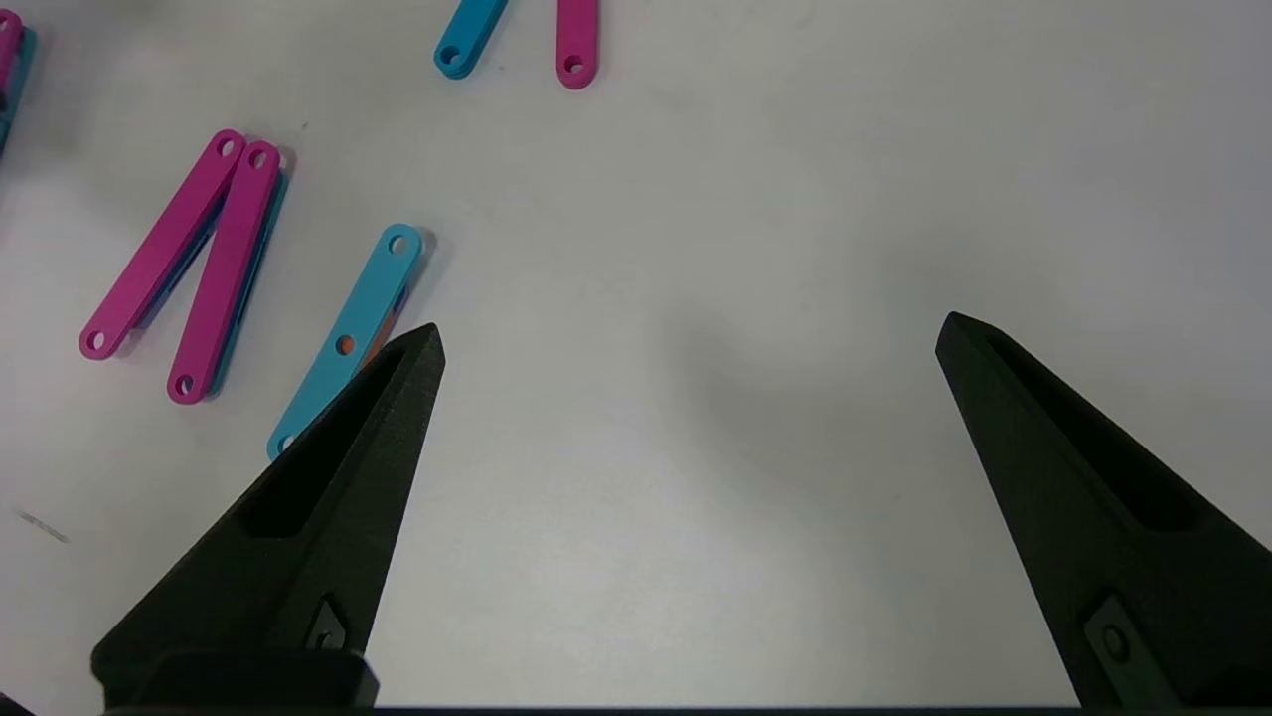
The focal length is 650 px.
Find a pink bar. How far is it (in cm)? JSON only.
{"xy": [192, 205], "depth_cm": 31.0}
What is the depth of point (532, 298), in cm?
28.3
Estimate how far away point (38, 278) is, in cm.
33.5
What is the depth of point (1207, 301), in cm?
23.7
